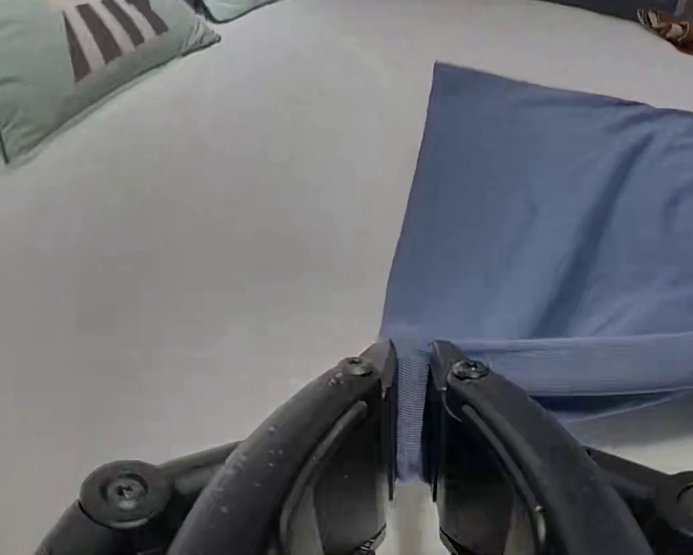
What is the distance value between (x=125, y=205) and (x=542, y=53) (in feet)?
2.08

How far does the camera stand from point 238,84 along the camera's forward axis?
0.42 meters

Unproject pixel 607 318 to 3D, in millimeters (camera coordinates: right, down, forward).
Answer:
(136, 29, 173)

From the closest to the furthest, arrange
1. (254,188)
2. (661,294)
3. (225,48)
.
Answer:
(661,294)
(254,188)
(225,48)

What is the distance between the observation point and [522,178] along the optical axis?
0.25m

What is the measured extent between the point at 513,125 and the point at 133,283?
33.3 cm

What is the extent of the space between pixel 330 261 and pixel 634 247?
197 mm

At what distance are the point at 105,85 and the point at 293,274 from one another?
0.41 metres

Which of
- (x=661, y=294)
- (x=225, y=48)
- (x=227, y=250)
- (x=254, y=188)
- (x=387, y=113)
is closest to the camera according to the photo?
(x=661, y=294)

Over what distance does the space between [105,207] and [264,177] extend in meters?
0.14

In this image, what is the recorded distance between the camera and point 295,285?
229 mm

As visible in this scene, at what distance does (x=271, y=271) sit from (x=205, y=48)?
0.52 m

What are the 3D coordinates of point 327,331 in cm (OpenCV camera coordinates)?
(-1.1, 2.9, 20.8)

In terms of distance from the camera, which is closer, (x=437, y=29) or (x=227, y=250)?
(x=227, y=250)

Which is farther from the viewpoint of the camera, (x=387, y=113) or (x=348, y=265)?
(x=387, y=113)

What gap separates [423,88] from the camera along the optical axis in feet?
1.30

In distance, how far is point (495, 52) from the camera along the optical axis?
490mm

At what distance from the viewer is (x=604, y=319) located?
17.3 cm

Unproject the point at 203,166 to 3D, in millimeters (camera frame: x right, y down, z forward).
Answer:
(-128, -89, 312)

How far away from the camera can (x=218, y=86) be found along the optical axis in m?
0.43

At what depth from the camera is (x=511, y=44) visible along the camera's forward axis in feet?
1.72

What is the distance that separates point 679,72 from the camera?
48.4 cm

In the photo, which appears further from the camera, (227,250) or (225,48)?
(225,48)
